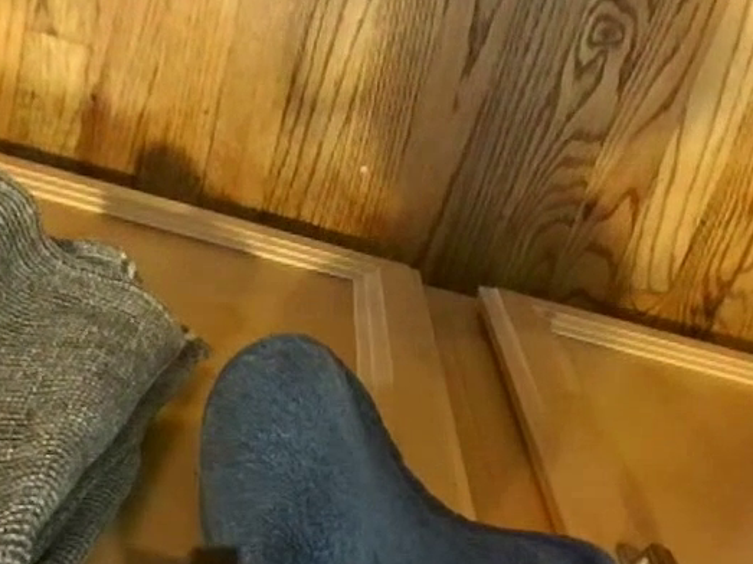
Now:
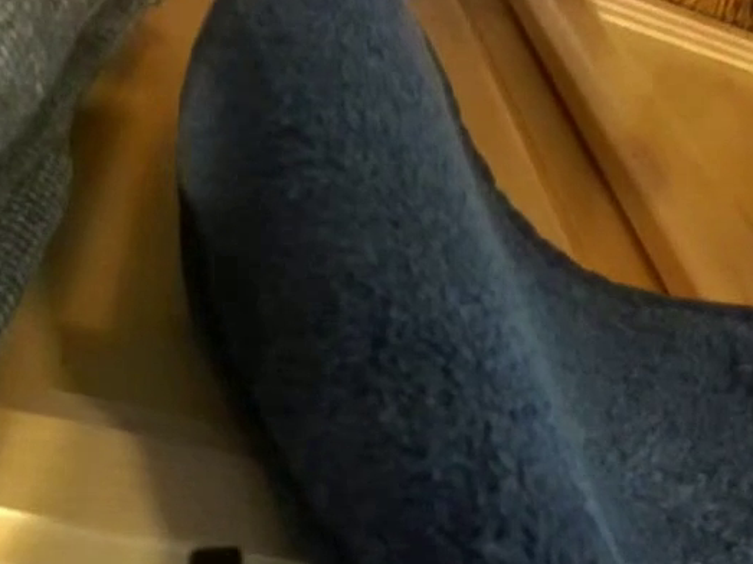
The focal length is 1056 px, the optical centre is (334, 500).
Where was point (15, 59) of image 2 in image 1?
[103, 418]
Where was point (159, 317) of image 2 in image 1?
[185, 544]
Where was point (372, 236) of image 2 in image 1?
[274, 495]
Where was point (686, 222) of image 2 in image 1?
[571, 481]
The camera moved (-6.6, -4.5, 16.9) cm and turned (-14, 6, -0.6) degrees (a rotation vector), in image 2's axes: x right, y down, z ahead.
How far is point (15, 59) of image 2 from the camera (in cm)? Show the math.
Match in image 1: (103, 418)
Lens distortion: small
With the camera's turn undone = (103, 418) rotated by (14, -6, 0.6) degrees = (-30, 138)
Parallax in y = 138 - 59 = 79 px
Pixels from centre = 138 - 500 = -362 px
Depth = (focal length * move down - pixels from centre * move ahead) / parallax = (1056 * (-4.5) - (-362) * 16.9) / 79 = (-4752 - (-6117.8)) / 79 = 1365.8 / 79 = 17.3 cm
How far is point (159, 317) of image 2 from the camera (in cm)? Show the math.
Match in image 1: (185, 544)
Lens distortion: small
With the camera's turn undone = (185, 544) rotated by (14, -6, 0.6) degrees = (66, 279)
Parallax in x = 66 - 159 = -93 px
Pixels from centre = 66 - 334 = -268 px
Depth = (focal length * move right - pixels from centre * move ahead) / parallax = (1056 * (-6.6) - (-268) * 16.9) / (-93) = (-6969.6 - (-4529.2)) / (-93) = -2440.4 / (-93) = 26.2 cm
